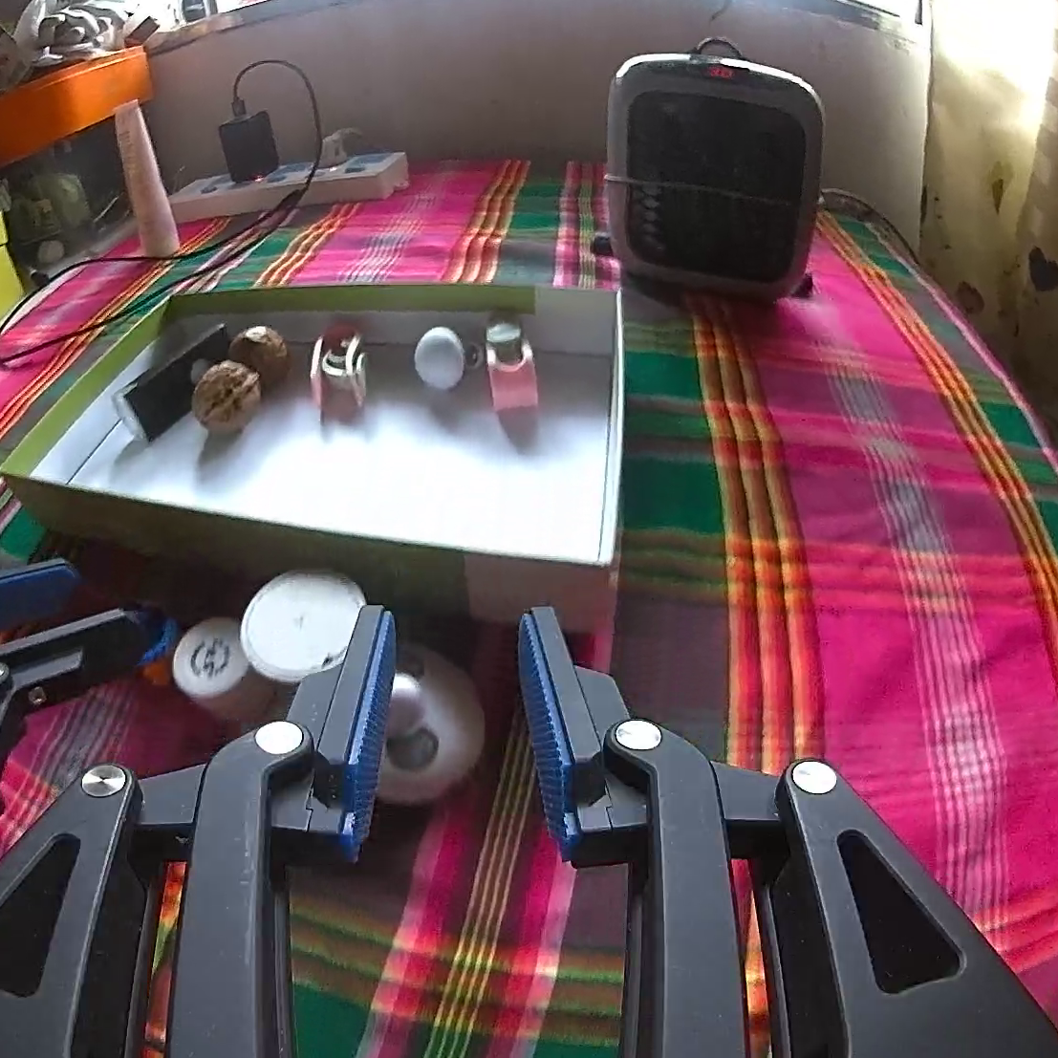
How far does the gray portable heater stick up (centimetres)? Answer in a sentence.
Its top is 12.8 cm up.
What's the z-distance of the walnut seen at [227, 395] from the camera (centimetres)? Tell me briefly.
About 23.6 cm.
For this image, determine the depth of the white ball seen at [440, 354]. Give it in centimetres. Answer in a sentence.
That's 24.1 cm.
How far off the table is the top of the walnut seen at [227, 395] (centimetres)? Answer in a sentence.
Its top is 3.0 cm up.
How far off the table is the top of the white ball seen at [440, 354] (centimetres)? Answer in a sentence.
It reaches 2.7 cm.
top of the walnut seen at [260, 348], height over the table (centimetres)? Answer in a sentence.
It reaches 3.1 cm.
